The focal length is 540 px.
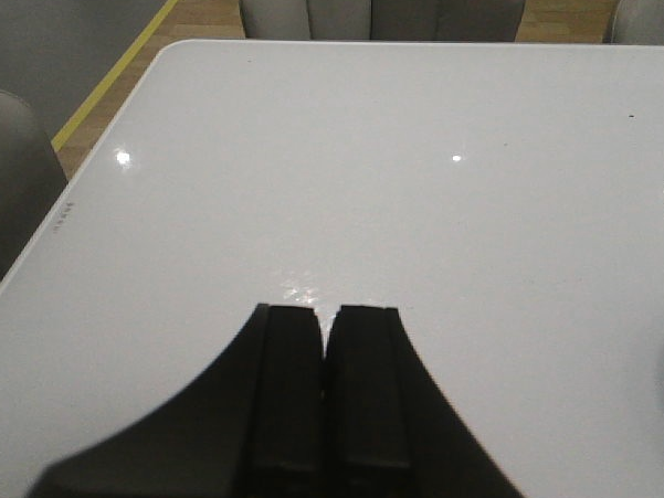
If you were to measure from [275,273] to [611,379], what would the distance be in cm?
27.7

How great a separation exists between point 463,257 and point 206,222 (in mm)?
249

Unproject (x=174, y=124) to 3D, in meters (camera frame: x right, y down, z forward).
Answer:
(-0.192, -0.152, 0.653)

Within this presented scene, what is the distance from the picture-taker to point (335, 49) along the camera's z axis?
771 mm

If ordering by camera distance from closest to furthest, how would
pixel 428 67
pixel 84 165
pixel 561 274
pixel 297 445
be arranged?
pixel 297 445
pixel 561 274
pixel 84 165
pixel 428 67

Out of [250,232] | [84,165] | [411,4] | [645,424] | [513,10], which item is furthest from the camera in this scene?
[411,4]

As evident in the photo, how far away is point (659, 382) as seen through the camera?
40.3 cm

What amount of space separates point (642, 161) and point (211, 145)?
1.541 ft

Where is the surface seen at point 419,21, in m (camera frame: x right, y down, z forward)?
(0.161, -0.419, 0.985)

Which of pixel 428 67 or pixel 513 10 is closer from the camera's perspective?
pixel 428 67

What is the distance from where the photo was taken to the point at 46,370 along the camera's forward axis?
0.426 metres

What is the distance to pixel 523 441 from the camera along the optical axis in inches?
14.84

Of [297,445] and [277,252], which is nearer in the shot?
[297,445]

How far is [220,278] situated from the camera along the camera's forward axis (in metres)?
0.484

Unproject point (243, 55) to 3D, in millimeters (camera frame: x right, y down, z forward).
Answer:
(-126, -276, 764)

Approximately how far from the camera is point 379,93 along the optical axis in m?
0.687

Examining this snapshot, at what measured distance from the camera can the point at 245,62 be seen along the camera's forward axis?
751 millimetres

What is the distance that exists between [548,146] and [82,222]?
19.62 inches

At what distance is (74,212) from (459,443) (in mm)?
551

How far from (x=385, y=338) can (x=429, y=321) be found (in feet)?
1.151

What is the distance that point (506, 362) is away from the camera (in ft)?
1.370

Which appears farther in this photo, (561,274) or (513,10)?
(513,10)

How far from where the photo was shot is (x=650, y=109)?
64.0 centimetres
